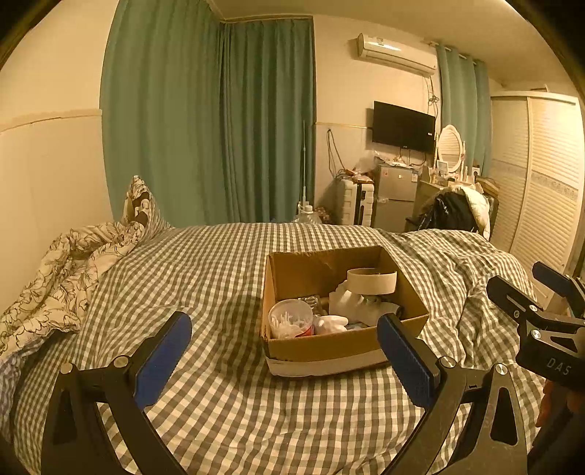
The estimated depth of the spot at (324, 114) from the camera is 190.0 centimetres.
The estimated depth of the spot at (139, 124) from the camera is 79.7 centimetres.
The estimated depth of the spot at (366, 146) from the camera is 197.2 centimetres.
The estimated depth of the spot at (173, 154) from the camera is 118.0 centimetres.
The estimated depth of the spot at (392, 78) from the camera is 160.7 centimetres.
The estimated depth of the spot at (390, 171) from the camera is 172.2 centimetres.
